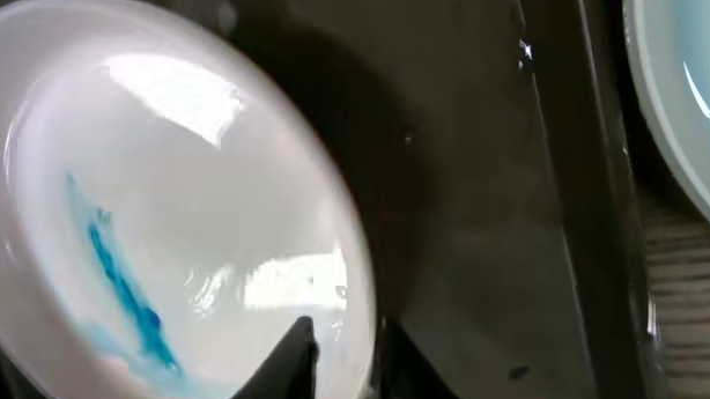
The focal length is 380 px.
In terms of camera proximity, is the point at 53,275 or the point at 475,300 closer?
the point at 475,300

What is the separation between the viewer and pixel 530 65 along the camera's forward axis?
10.5 cm

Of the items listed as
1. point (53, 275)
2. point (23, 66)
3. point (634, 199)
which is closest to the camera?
point (634, 199)

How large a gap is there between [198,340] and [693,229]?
6.67 inches

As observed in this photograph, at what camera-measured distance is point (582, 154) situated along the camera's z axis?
106 mm

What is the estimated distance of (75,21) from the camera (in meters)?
0.113

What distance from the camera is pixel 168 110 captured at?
0.125m

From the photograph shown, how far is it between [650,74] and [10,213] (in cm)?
22.2

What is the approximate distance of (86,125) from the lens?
13.5 centimetres

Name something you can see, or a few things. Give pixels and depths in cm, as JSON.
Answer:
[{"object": "tray", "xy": [478, 221], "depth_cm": 11.9}]

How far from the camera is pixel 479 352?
12.8cm

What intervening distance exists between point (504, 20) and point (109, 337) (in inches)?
7.65

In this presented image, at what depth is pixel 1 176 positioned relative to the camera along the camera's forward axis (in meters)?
0.147

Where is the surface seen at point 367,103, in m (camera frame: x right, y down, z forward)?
(0.004, -0.031, 0.121)

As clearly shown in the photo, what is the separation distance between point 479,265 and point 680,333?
0.058m

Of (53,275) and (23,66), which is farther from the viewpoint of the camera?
(53,275)

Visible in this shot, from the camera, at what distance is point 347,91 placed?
12.2 cm

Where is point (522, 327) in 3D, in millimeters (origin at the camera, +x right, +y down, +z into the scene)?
(54, 41, 122)
